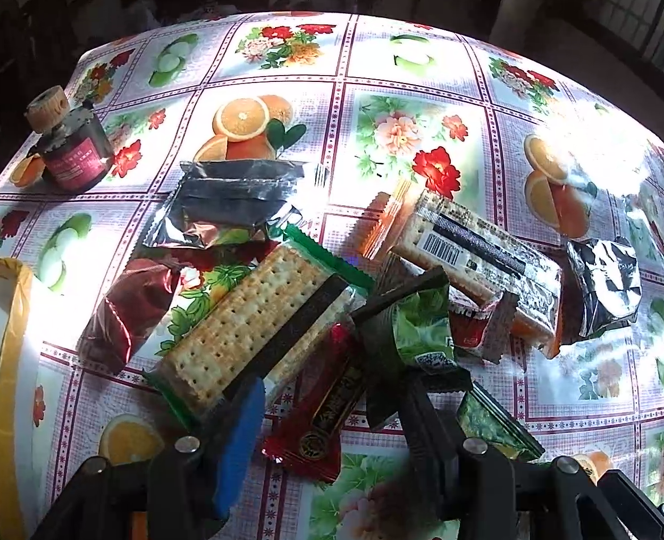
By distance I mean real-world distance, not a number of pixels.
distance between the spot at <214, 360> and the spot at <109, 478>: 7.5 centimetres
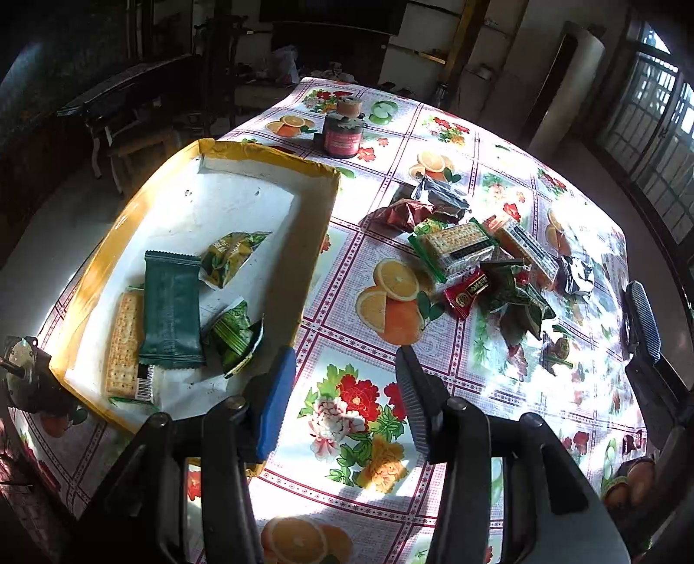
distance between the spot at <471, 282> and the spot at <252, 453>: 24.2 centimetres
